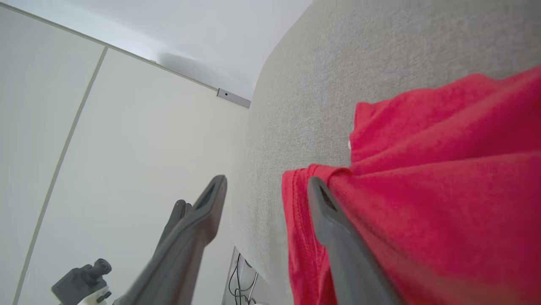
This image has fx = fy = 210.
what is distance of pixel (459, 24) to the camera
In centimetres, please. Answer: 11.8 centimetres
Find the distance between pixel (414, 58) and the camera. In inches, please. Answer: 5.5 inches
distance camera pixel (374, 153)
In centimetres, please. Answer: 12.5 centimetres
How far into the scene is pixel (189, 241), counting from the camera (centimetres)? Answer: 6.7 centimetres
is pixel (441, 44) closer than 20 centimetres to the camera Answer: Yep
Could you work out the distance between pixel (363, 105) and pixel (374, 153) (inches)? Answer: 1.6 inches
